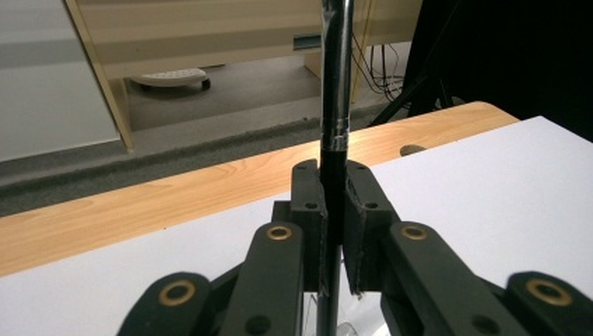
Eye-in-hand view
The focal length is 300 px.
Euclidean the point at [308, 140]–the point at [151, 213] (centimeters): 117.1
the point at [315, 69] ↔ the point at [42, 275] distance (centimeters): 191.0
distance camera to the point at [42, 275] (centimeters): 25.5
